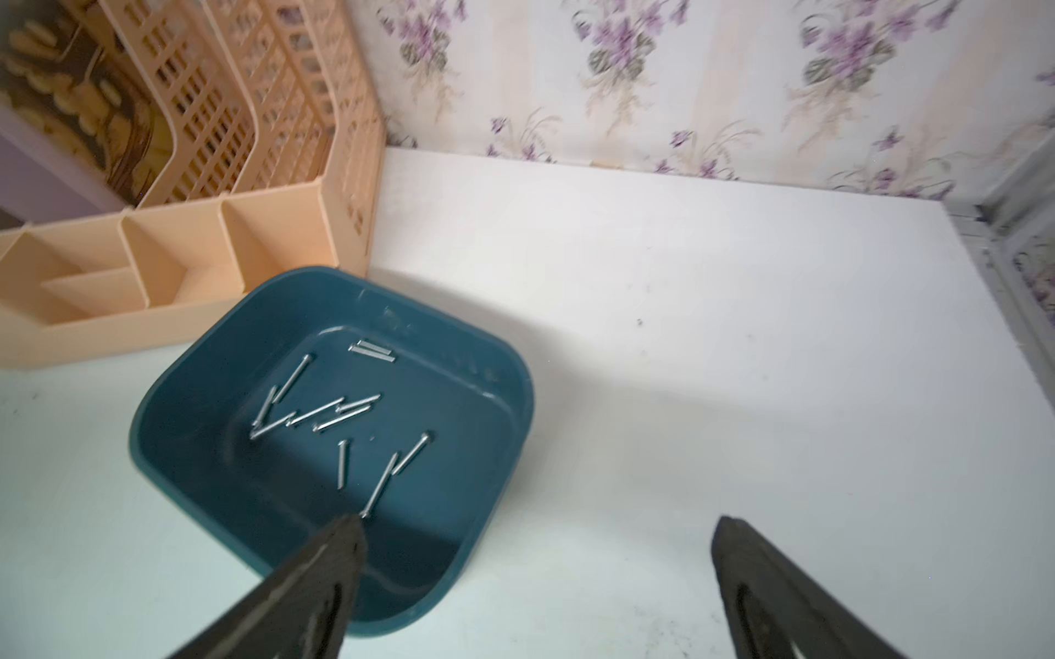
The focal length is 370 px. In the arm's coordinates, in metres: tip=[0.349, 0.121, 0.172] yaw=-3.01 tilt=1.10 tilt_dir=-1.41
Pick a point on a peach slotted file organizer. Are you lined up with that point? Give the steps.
Peach slotted file organizer: pixel (258, 202)
Where the gripper would land if lowered straight down: (546, 585)
Offset right in the image ≈ -0.240 m
Offset up in the image ≈ 0.252 m
Image right, in the arm's axes = (cos(yaw), sin(yaw)) = (cos(-3.01), sin(-3.01)) = (-0.991, -0.131)
Image up, in the arm's axes = (-sin(yaw), cos(yaw)) = (0.131, -0.991)
Move = offset right × image right + offset up × image up = -0.240 × (-0.991, -0.131) + 0.252 × (0.131, -0.991) = (0.271, -0.218) m
New position = tip + move = (0.349, 0.121) + (0.271, -0.218) = (0.620, -0.097) m
Length of the move = √(0.271² + (-0.218)²) = 0.348 m
Lined up (within 0.02 m)? 0.348 ≥ 0.02, so no
